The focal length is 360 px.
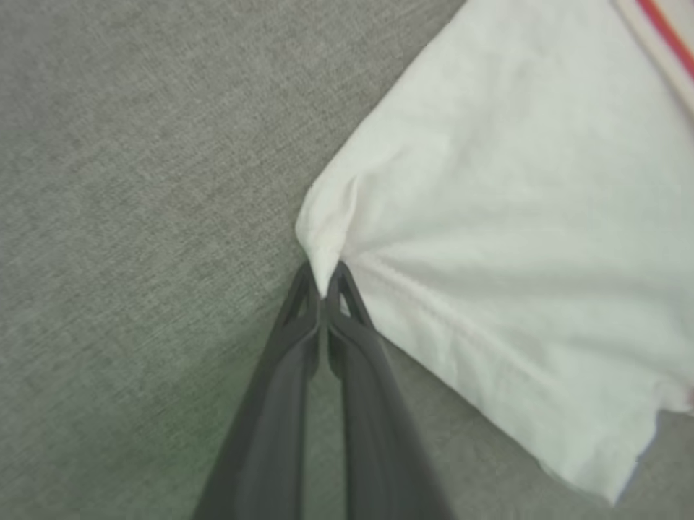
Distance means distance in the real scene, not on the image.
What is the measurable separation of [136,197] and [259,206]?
1.13 inches

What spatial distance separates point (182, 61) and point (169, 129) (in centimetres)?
1.6

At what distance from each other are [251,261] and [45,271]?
0.045 m

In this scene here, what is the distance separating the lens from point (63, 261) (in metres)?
0.071

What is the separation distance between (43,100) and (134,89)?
0.064ft

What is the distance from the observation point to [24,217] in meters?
0.069

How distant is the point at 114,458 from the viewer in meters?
0.074

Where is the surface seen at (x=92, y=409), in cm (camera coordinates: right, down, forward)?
(-5.9, 3.5, 7.7)

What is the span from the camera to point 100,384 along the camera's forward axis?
0.253 feet

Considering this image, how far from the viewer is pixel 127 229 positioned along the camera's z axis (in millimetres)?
76

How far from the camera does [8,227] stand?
6.8 cm

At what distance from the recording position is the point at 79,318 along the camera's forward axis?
7.5 centimetres

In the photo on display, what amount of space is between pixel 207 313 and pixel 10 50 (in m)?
0.074

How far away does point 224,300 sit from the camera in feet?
0.274

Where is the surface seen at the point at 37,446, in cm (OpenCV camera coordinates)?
(-6.9, 4.2, 7.1)

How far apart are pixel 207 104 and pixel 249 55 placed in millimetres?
16

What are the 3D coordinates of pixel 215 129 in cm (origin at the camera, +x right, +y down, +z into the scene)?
(-3.2, -3.2, 8.2)

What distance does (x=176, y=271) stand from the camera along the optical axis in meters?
0.080
